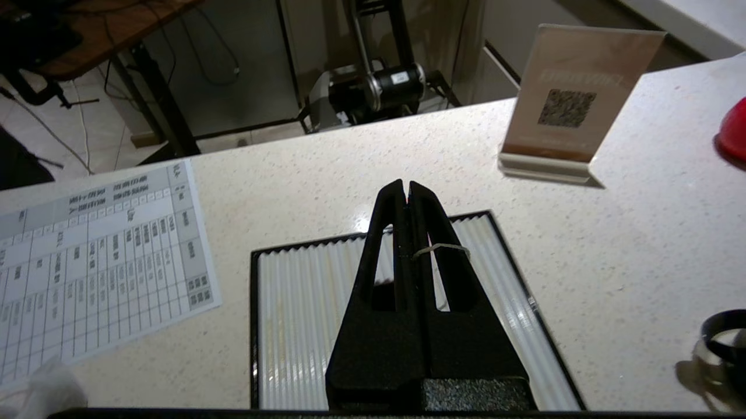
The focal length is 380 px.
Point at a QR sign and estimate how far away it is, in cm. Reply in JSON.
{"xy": [568, 102], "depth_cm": 37.4}
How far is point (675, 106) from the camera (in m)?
0.494
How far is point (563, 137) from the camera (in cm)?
40.5
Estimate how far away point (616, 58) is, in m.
0.331
